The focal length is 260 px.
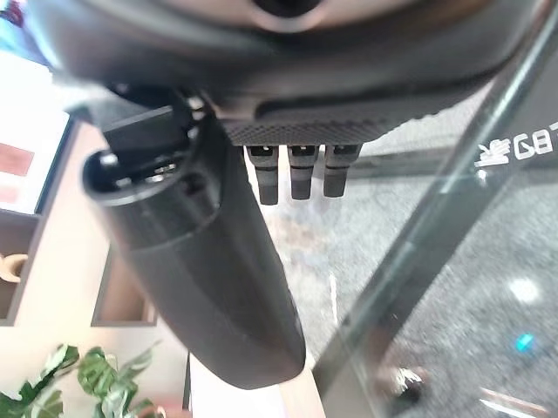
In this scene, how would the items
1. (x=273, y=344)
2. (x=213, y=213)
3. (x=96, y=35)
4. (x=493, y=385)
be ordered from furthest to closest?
(x=493, y=385)
(x=273, y=344)
(x=213, y=213)
(x=96, y=35)

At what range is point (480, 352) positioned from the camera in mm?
517

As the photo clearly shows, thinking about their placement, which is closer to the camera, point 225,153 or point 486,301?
point 225,153

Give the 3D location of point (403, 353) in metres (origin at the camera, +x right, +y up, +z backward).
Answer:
(0.304, -0.331, -0.628)

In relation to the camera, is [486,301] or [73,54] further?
[486,301]

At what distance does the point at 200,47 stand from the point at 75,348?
1.426 metres

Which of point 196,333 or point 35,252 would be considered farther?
point 35,252

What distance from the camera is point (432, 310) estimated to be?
1.989ft

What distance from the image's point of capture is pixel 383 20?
0.040m

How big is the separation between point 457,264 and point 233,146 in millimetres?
677

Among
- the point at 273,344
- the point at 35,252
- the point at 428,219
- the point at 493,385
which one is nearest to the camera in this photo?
the point at 273,344

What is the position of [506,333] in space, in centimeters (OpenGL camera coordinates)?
(43.8, -22.4, -49.4)

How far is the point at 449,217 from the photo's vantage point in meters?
0.302

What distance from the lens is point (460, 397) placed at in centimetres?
52.1

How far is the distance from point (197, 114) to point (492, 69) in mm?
60

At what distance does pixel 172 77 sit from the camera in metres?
0.050

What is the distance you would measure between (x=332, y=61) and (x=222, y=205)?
0.135ft

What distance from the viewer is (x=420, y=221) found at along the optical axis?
0.323 metres

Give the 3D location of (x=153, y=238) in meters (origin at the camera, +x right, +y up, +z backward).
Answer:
(-0.028, -0.005, -0.062)

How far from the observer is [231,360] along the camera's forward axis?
9.2 cm

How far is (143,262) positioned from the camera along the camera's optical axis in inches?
2.61

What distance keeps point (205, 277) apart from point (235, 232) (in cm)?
1.5
